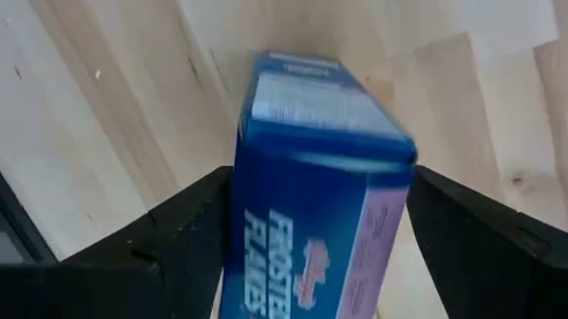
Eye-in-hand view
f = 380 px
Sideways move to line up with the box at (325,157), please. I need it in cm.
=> Left: 0.4 cm
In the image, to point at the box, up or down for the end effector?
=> Up
